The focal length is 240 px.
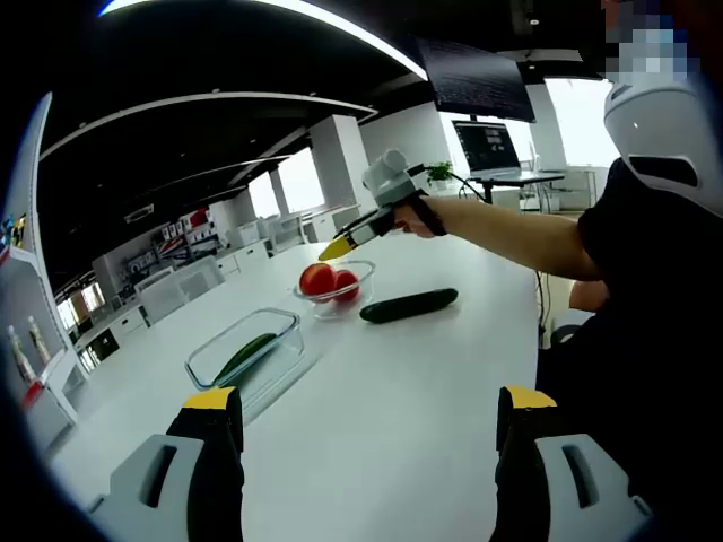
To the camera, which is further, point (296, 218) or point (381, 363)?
point (296, 218)

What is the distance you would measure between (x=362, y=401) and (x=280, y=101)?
13.303 ft

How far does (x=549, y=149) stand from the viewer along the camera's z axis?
2871mm

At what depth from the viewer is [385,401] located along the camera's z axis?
242 mm

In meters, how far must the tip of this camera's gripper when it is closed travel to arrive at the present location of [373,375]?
0.180

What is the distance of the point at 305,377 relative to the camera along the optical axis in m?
0.308

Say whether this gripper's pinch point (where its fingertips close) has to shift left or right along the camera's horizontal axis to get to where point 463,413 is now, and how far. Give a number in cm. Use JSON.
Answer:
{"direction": "right", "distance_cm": 9.7}

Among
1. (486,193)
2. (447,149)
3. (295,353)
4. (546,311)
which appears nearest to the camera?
(295,353)

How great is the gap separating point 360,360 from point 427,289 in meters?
0.212

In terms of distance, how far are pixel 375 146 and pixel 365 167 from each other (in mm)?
724

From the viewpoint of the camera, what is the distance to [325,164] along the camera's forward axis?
13.999ft

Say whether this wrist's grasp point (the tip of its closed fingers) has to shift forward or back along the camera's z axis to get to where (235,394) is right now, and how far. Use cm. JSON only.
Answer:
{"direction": "back", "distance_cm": 3.3}

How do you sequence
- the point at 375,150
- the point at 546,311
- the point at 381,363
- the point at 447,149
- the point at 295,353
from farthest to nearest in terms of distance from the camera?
the point at 375,150 > the point at 447,149 > the point at 546,311 > the point at 295,353 > the point at 381,363

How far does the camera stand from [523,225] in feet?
0.988

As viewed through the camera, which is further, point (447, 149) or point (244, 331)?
point (447, 149)

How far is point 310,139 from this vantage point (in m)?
4.569

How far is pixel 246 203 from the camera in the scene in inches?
224.92

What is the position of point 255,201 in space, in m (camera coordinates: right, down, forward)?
(-3.083, -1.985, 5.761)

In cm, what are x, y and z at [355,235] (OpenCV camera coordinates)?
(-2.0, -5.6, 33.7)

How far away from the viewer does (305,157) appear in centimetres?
486.4

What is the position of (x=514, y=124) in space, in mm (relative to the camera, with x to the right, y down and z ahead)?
(2503, -2588, 2952)

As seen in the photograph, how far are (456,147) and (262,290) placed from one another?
4439 millimetres

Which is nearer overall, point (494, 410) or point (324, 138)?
point (494, 410)

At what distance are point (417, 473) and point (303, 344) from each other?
0.937ft

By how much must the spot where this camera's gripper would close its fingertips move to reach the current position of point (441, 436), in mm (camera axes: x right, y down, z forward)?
(70, 102, 56)

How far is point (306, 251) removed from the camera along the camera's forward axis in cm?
111.2

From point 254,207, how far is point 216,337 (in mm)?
6330
